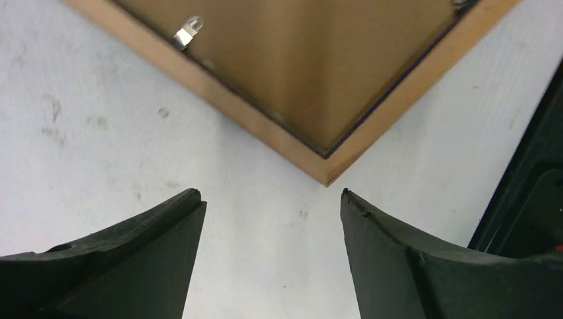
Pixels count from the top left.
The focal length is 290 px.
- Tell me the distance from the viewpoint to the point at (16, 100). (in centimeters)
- 19.5 cm.
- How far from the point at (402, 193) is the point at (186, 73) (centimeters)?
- 16.9 cm.
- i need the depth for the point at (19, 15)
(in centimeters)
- 16.9 cm.
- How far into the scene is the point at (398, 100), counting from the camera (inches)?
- 6.4 in.
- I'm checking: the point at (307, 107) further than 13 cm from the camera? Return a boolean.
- True
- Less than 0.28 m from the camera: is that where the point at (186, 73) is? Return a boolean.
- True
